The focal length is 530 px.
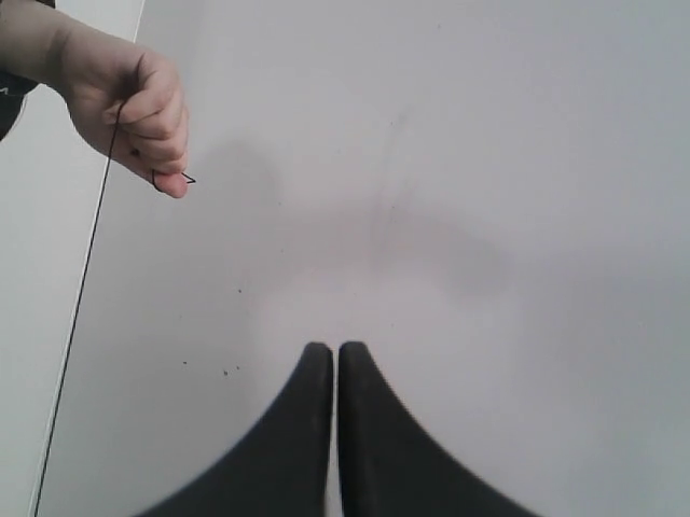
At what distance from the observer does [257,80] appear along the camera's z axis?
3.622 ft

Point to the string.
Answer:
(113, 139)

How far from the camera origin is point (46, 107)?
1073mm

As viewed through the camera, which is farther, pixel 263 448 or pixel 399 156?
pixel 399 156

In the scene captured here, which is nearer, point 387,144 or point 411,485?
point 411,485

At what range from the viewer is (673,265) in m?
0.670

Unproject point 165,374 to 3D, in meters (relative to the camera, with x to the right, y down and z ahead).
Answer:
(-0.332, 0.260, 0.996)

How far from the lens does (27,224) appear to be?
1045 millimetres

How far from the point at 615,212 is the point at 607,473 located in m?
0.327

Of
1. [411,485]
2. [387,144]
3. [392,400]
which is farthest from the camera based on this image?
[387,144]

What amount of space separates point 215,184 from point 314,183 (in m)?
0.237

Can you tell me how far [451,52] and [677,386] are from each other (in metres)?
0.594

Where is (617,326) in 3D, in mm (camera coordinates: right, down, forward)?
(346, 117, 679)

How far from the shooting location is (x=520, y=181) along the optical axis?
78.7 centimetres

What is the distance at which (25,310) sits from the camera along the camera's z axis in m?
1.046

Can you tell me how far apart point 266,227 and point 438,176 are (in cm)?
33.3

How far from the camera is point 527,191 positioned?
778mm

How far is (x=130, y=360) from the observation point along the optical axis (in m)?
1.046
